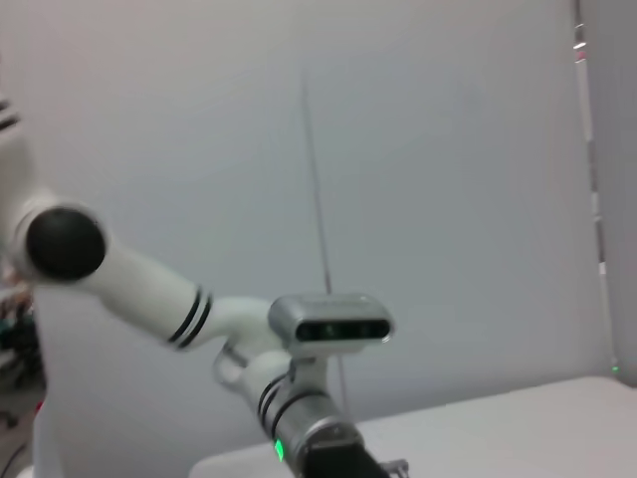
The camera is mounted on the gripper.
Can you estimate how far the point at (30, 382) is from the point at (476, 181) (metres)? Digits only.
4.358

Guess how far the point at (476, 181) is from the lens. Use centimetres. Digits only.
92.7

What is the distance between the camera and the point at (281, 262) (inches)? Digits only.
36.2

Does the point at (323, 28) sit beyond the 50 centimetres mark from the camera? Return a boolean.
True

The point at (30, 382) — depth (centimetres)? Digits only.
441.0

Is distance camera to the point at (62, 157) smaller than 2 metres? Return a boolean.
True

